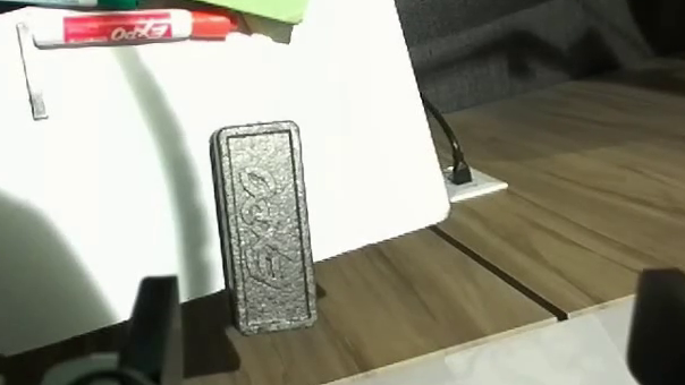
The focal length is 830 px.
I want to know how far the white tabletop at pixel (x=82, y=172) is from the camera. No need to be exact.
From the lens, the white tabletop at pixel (x=82, y=172) is about 50 centimetres away.
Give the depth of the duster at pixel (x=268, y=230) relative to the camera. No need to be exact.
The estimated depth of the duster at pixel (x=268, y=230) from the camera is 51 centimetres.
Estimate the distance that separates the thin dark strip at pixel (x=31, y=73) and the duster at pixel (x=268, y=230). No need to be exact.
The segment joining the thin dark strip at pixel (x=31, y=73) and the duster at pixel (x=268, y=230) has a length of 17 centimetres.
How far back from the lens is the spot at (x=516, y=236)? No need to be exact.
From where the picture was taken, the spot at (x=516, y=236) is about 97 centimetres away.
